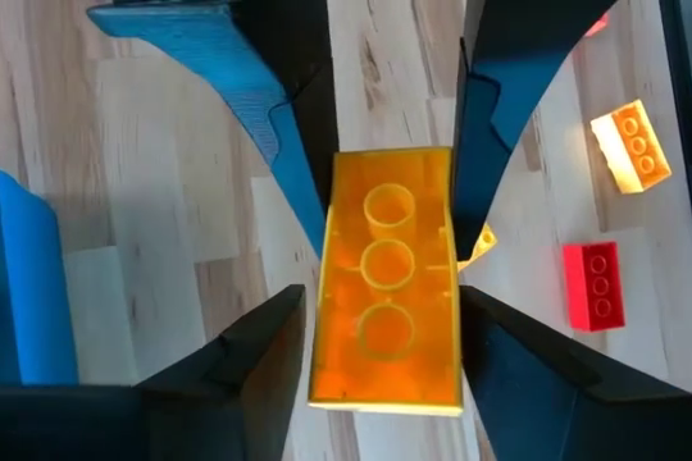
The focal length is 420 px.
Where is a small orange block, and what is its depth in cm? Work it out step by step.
Position in the image: (623, 129)
Edges: (614, 111), (649, 187)
Size in pixels = √((649 - 614)² + (187 - 111)²) = 84 px
Real size ≈ 6.4 cm
Depth = focal length · real size / size in pixels = 420 · 6.4 / 84 = 32.0 cm
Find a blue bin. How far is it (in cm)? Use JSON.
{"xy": [14, 213], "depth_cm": 19.6}
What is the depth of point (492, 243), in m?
0.289
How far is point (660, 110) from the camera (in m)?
0.347
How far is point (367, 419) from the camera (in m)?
0.290
